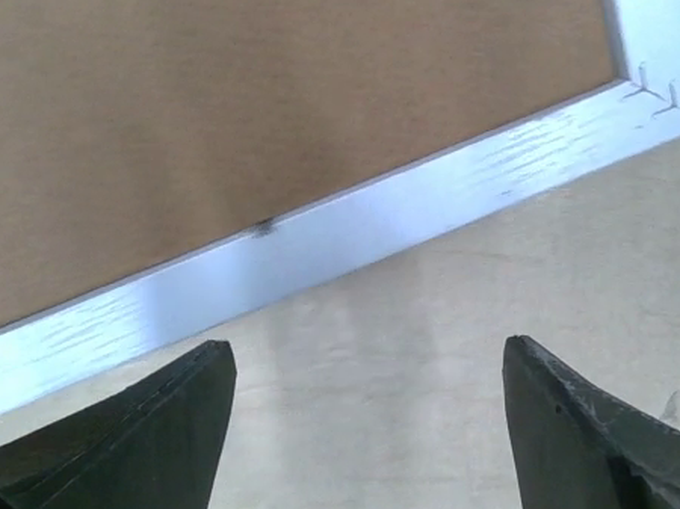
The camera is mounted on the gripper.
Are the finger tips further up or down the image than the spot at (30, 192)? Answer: In the image, the finger tips appear further down.
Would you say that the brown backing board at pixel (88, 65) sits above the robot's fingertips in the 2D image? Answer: Yes.
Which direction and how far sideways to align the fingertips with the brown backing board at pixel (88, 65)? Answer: Probably 63 mm to the left.
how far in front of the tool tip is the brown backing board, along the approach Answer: Approx. 47 mm.
